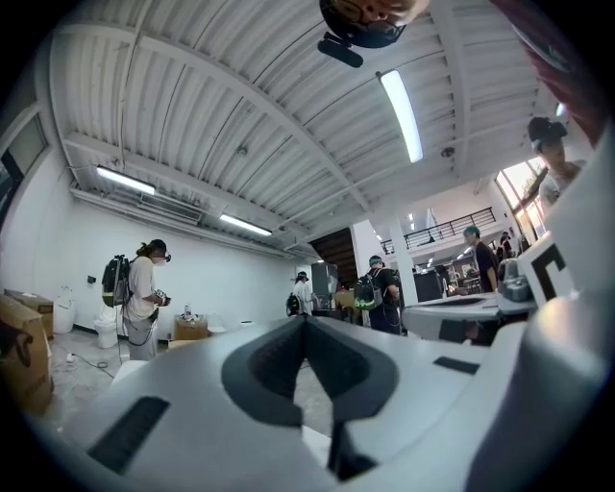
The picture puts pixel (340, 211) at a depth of 3.16 meters.
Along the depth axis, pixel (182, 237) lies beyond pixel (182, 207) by 0.50 meters.
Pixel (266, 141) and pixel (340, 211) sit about 2.12 meters from each other.
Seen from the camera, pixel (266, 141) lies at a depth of 1.56 meters.
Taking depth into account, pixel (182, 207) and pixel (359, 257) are 3.75 meters apart.
